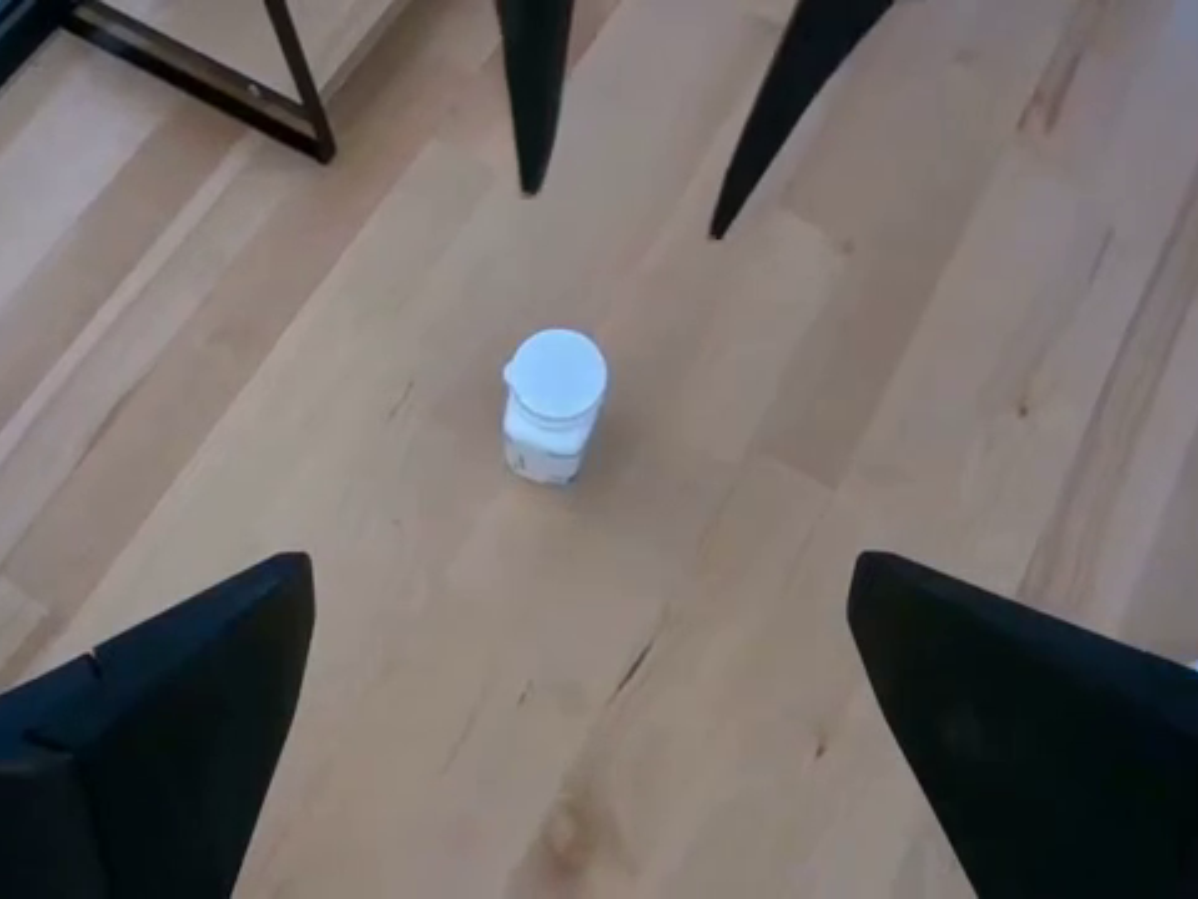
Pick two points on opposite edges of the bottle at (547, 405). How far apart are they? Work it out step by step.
True size: about 3.9 cm
Endpoints: (505, 405), (600, 405)
Size in the image = 600 - 505 = 95 px
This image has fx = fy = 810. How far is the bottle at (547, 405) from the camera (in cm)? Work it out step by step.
Distance from the camera = focal length * true size / size in the image = 810 * 3.9 / 95 = 33.3 cm
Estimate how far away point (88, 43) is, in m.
0.48
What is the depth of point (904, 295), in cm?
42.4
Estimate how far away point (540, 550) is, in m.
0.39
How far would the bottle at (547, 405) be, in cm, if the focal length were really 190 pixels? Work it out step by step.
Distance from the camera = focal length * true size / size in the image = 190 * 3.9 / 95 = 7.8 cm
